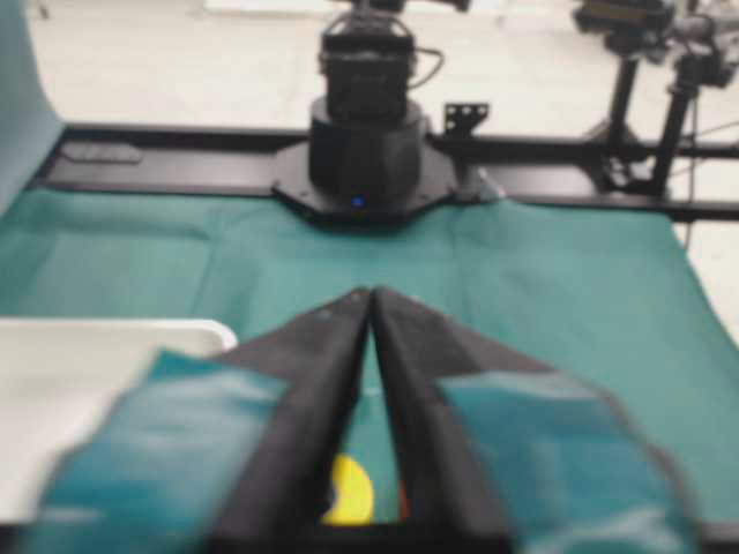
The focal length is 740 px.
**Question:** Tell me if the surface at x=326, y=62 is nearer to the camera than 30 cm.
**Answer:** no

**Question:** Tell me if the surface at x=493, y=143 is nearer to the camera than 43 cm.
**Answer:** no

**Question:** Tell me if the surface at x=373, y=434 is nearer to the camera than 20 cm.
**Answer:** no

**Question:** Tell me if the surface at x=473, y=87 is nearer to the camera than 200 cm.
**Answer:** no

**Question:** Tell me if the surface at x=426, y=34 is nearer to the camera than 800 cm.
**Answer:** yes

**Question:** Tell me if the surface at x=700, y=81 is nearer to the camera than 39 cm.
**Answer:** no

